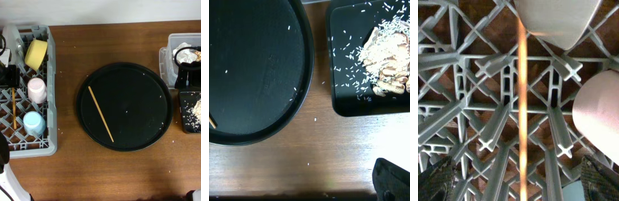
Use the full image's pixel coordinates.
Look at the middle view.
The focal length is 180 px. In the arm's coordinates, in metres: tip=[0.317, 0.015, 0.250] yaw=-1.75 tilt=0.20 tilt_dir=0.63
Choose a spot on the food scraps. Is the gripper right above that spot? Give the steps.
Food scraps: pixel (399, 53)
Spot straight below the gripper: (306, 81)
Offset right in the image ≈ 0.150 m
Offset up in the image ≈ 0.051 m
Image right, in the arm's axes = (cos(yaw), sin(yaw)) = (cos(-1.75), sin(-1.75)) = (-0.178, -0.984)
Image up, in the arm's axes = (-sin(yaw), cos(yaw)) = (0.984, -0.178)
Move = offset right · image right + offset up · image up = 0.150 · (-0.178, -0.984) + 0.051 · (0.984, -0.178) = (0.023, -0.157) m
Target = tip + move = (0.317, 0.015) + (0.023, -0.157) = (0.340, -0.142) m
Length of the move = √(0.023² + (-0.157)²) = 0.159 m
Lined up (within 0.02 m)? 0.159 ≥ 0.02, so no
